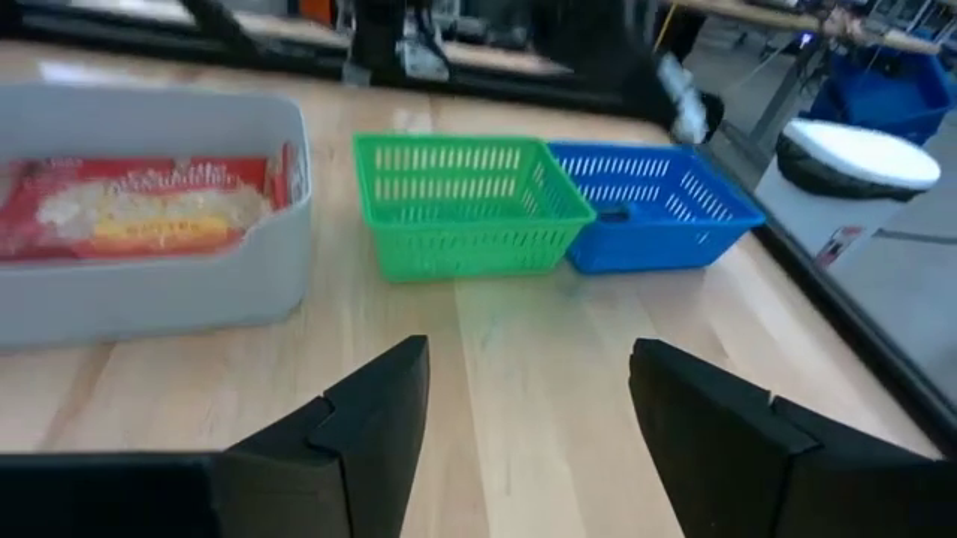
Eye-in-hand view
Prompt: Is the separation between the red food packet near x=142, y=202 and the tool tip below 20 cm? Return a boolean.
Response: false

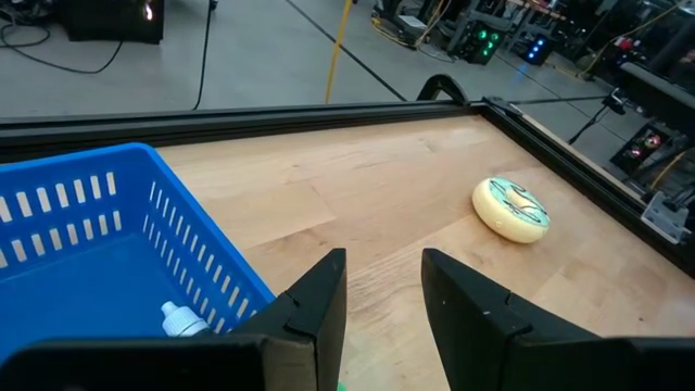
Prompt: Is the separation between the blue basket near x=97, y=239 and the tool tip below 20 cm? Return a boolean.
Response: true

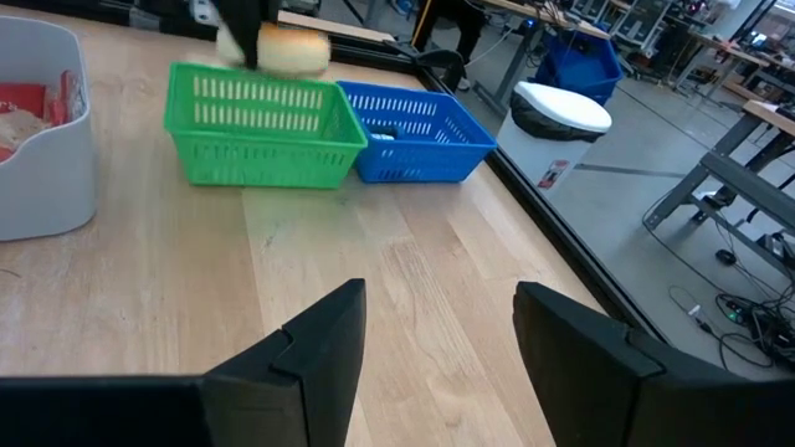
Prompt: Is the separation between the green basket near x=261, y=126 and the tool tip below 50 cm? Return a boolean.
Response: true

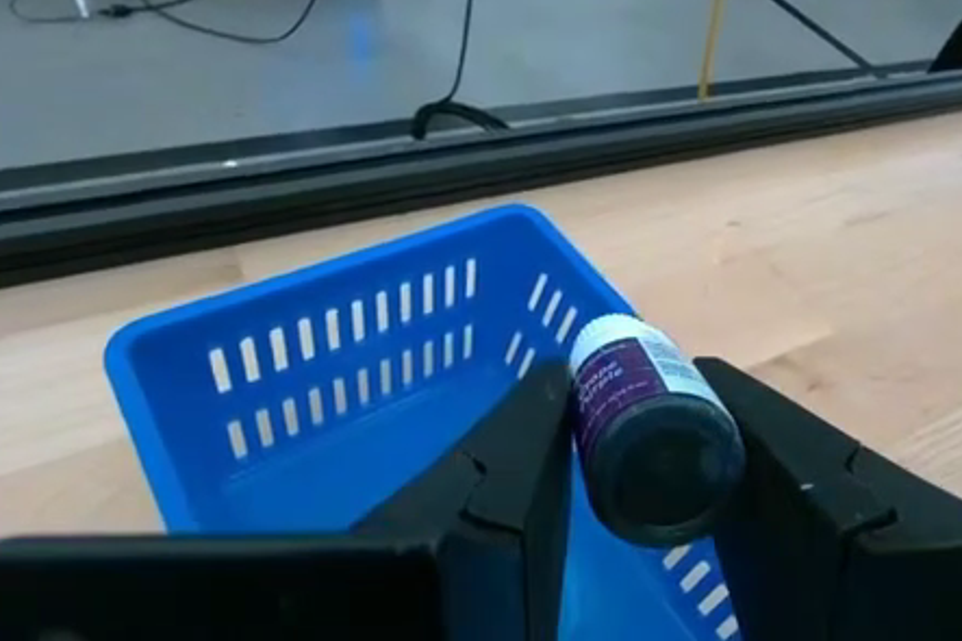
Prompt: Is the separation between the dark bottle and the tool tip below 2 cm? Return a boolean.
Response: false

